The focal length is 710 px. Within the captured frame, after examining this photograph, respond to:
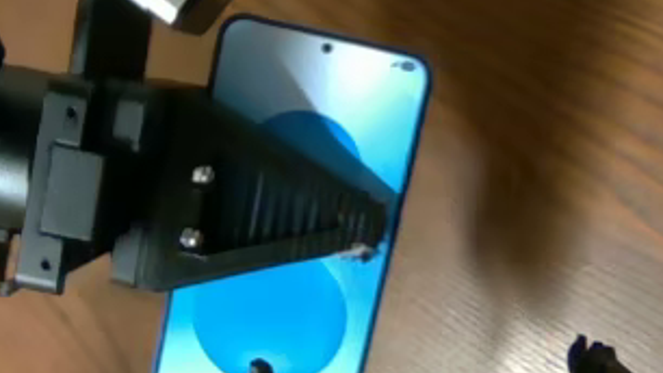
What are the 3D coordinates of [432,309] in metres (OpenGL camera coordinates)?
(0.053, -0.063, -0.363)

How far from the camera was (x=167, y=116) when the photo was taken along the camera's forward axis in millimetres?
223

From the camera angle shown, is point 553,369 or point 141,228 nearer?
point 141,228

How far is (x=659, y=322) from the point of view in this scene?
0.967ft

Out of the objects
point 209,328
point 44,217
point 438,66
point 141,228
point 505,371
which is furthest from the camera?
point 438,66

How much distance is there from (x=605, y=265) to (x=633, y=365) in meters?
0.045

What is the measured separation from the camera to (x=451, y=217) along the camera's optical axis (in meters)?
0.356

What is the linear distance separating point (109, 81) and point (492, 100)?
195 mm

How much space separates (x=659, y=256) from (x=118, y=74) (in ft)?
0.758

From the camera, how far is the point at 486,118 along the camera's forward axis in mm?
345

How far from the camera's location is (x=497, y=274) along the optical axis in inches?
13.43

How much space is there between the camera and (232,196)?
0.760 ft

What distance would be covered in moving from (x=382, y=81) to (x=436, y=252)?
0.145 m

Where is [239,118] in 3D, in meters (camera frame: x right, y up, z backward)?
(-0.030, 0.023, -0.235)

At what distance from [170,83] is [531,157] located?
0.175m

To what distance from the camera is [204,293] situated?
25.6 cm

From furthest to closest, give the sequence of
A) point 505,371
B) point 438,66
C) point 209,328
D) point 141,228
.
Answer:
point 438,66, point 505,371, point 209,328, point 141,228

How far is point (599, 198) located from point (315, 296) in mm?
144

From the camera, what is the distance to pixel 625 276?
0.304 metres

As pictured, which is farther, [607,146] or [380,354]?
[380,354]

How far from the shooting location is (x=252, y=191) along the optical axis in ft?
0.760

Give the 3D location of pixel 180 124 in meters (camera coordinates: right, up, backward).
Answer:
(-0.046, 0.020, -0.225)

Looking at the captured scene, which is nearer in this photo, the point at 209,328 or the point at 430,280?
the point at 209,328
